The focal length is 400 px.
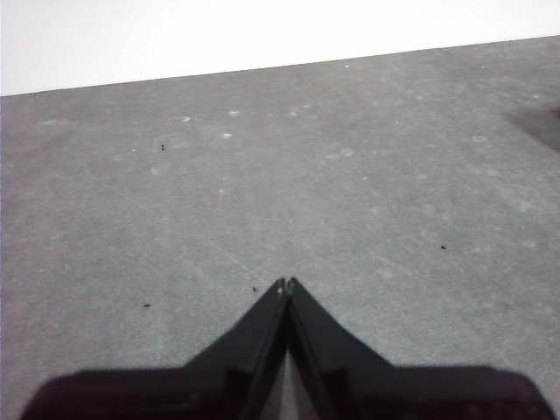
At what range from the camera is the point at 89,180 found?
41.0 centimetres

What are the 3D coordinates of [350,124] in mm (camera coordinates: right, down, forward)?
(80, -108, 499)

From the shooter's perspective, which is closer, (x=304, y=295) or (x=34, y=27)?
(x=304, y=295)

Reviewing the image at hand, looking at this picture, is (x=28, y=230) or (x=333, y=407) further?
(x=28, y=230)

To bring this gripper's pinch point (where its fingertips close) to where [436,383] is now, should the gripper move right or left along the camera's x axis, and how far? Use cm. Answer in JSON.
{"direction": "right", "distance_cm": 2.0}

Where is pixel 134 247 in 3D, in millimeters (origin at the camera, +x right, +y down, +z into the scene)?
(-123, 29, 321)

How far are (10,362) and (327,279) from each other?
0.669ft

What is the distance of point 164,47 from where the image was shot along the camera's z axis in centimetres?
66.7

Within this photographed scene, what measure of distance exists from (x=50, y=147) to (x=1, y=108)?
0.685 ft

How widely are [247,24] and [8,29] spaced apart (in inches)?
14.38

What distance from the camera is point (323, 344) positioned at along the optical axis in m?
0.09

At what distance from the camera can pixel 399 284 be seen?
27.5 cm

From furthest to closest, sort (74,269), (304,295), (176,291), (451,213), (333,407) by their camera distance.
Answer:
(451,213) → (74,269) → (176,291) → (304,295) → (333,407)

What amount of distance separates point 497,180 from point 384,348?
23.1cm

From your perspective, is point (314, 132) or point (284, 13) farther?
point (284, 13)

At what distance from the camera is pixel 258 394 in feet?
0.27

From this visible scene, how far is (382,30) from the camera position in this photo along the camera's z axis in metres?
0.73

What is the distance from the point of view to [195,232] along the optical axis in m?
0.33

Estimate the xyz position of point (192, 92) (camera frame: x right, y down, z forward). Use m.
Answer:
(-0.148, -0.186, 0.625)

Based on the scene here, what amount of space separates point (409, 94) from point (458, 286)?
382mm

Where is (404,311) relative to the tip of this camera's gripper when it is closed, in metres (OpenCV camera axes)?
(0.076, 0.038, 0.124)

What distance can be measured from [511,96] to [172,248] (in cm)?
50.0

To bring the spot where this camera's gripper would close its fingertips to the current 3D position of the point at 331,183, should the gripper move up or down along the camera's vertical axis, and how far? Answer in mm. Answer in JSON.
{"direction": "up", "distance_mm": 54}

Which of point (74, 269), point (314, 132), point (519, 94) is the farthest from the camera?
point (519, 94)

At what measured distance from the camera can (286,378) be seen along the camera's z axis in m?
0.22

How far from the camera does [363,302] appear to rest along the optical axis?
0.26 metres

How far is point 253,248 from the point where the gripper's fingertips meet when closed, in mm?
182
